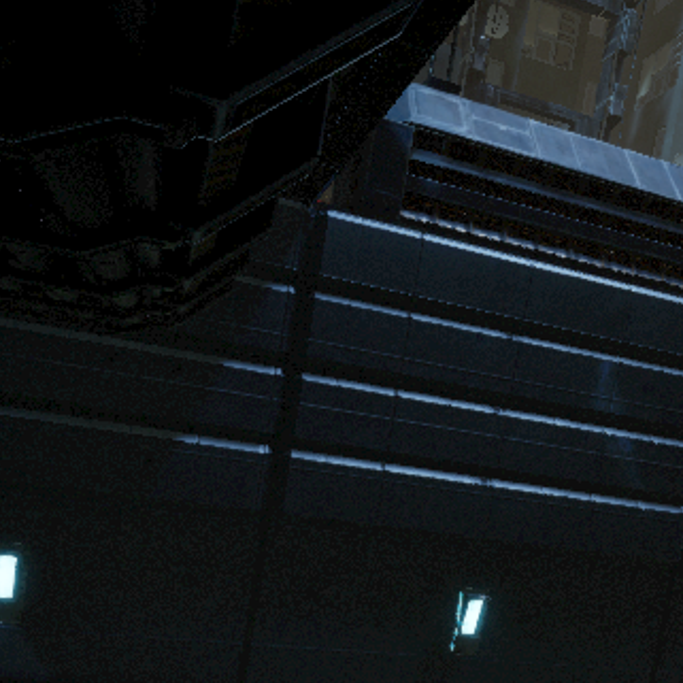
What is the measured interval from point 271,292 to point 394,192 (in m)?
2.14

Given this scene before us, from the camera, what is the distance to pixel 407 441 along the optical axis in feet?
27.2

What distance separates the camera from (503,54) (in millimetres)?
23275

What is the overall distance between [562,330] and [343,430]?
10.5 ft

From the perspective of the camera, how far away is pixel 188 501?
7593 millimetres

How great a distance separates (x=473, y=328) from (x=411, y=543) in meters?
2.83

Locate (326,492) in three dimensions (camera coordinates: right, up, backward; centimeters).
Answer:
(-18, -184, -799)

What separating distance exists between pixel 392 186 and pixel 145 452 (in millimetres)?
4427

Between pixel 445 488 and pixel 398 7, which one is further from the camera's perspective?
pixel 445 488

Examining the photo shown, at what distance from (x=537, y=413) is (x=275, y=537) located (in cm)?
381

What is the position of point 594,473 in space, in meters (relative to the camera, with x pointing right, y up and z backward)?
(3.40, -1.79, -8.91)

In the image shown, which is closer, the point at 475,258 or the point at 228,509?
the point at 228,509

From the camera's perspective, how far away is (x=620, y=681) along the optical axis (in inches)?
356

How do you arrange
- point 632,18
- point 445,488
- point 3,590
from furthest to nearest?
point 632,18 → point 445,488 → point 3,590

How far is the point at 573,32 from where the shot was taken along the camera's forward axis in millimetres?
25855

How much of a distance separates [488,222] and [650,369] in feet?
9.63

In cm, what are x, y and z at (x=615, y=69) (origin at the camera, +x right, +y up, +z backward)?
(824, 788, -2223)

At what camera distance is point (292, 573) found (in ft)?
26.3

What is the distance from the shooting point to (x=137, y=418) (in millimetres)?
7602

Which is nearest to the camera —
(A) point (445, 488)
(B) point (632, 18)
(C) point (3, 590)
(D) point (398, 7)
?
(D) point (398, 7)

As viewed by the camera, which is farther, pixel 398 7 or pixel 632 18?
pixel 632 18

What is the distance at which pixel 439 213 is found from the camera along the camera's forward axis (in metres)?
9.17

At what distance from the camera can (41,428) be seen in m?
7.29
